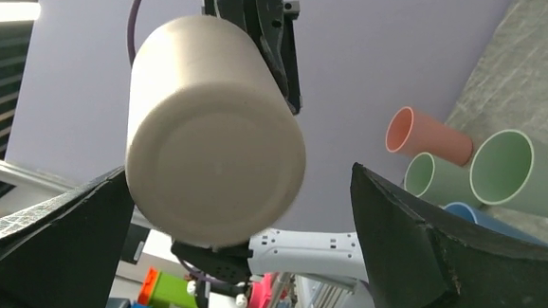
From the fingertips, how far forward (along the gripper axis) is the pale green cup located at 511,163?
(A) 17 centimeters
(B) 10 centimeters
A
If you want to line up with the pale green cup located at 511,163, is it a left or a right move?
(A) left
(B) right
B
